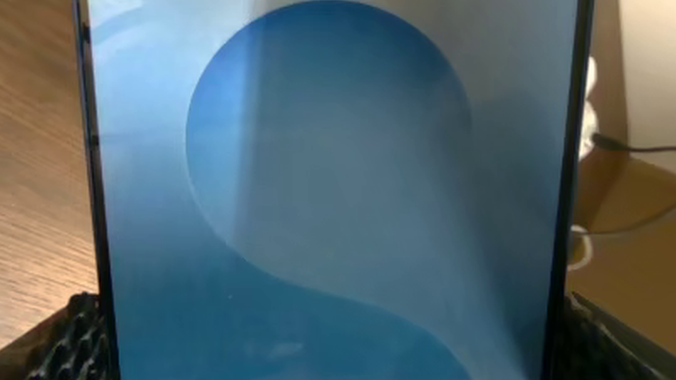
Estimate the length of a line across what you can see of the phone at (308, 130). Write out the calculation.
True size ~ 7.3 cm
Edge pixels: (86, 130), (578, 130)
Apparent size = 578 - 86 = 492 px
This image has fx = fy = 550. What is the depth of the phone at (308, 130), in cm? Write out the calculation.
Depth = focal length * true size / apparent size = 550 * 7.3 / 492 = 8.2 cm
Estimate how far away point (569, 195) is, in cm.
8.5
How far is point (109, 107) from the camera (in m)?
0.078
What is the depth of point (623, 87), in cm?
76.4
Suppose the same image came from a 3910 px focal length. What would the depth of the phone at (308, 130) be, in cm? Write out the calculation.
Depth = focal length * true size / apparent size = 3910 * 7.3 / 492 = 58.0 cm
